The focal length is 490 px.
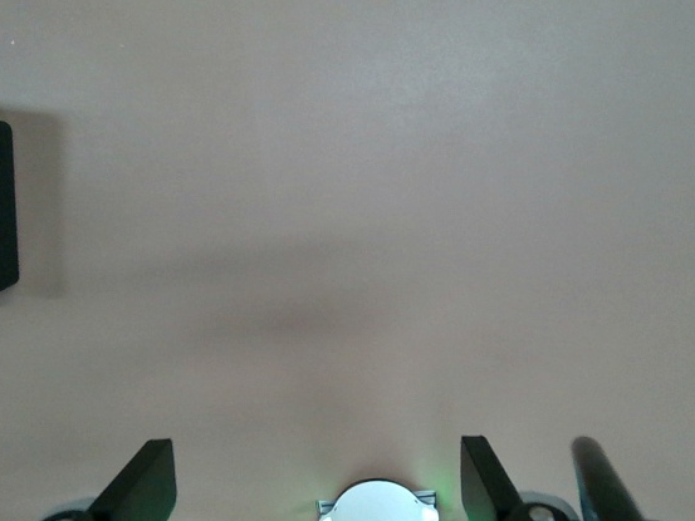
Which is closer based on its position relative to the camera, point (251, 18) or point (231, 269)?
point (251, 18)

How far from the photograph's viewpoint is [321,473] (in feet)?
2.456

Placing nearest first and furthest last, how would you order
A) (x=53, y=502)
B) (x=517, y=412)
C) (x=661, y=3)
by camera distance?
(x=661, y=3), (x=517, y=412), (x=53, y=502)

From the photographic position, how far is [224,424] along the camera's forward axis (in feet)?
2.410

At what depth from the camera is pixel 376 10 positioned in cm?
59.7

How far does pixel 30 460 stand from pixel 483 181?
80.9cm

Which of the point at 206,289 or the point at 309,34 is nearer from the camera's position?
the point at 309,34

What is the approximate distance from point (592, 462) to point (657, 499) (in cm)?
73.0

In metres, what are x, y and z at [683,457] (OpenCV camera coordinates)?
(0.508, 0.299, 0.721)

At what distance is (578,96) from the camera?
611mm

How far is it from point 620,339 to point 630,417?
12.8 centimetres

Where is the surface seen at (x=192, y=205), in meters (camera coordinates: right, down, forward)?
(-0.209, -0.075, 0.659)

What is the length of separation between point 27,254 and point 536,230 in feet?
2.319

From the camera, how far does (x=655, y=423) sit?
0.710 meters

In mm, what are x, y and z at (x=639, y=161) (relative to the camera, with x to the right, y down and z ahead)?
(378, -129, 626)

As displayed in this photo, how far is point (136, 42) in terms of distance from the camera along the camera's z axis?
0.614 meters

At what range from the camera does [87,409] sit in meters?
0.737

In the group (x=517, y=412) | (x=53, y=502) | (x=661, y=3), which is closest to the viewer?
(x=661, y=3)

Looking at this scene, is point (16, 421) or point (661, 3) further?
point (16, 421)

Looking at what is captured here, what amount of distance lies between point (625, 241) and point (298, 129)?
1.514 ft

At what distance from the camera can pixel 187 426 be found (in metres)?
0.737

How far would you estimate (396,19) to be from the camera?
59.8 cm

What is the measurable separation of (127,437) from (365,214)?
0.505 m
